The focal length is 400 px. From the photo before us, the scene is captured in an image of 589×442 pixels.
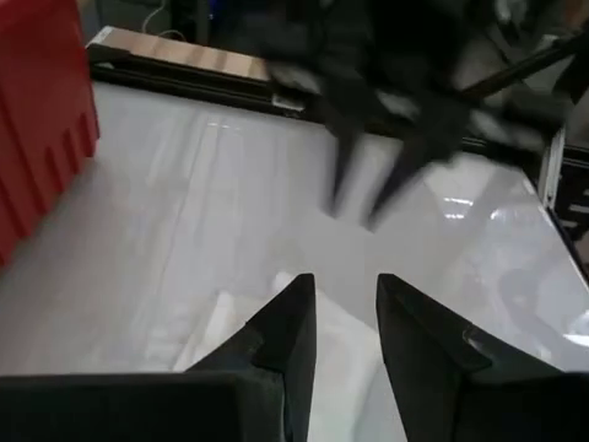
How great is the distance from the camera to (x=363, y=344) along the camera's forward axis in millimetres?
409

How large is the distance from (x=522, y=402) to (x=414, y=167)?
19.4 cm

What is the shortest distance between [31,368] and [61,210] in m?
0.187

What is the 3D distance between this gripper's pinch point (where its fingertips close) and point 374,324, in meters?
0.341

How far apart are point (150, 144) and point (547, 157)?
66.9cm

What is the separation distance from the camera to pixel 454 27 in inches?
7.56

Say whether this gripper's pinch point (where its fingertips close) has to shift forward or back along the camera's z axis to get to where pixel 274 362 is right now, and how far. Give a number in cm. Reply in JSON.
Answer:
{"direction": "back", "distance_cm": 4.8}

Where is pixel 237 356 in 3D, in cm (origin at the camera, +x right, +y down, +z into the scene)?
(-0.9, 2.1, 6.3)

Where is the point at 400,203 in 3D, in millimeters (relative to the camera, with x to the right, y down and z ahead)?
(159, -26, 589)

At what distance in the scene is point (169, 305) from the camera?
1.313ft

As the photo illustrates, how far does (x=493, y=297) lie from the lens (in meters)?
0.493

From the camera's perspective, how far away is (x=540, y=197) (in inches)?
26.89

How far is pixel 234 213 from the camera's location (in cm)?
50.7

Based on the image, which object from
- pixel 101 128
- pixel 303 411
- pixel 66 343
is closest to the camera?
pixel 303 411

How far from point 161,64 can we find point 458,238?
56.4 cm

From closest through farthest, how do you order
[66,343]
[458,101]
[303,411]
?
[303,411] → [458,101] → [66,343]

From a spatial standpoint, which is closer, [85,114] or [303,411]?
[303,411]

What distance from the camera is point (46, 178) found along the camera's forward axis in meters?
0.408

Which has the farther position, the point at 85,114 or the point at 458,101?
the point at 85,114

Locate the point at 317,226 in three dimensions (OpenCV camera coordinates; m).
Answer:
(0.030, 0.007, 0.519)

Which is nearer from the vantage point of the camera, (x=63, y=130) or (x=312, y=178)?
(x=63, y=130)

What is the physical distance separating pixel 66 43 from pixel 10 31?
82 millimetres

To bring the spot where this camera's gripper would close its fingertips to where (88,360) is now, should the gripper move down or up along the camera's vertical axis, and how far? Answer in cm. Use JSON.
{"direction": "down", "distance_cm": 10.1}

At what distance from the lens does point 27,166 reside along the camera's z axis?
1.214 ft

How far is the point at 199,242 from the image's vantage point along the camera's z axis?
463mm

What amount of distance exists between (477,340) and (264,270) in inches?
15.47

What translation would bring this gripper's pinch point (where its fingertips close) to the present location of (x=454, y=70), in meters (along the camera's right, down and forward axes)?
(0.075, -0.104, 0.108)
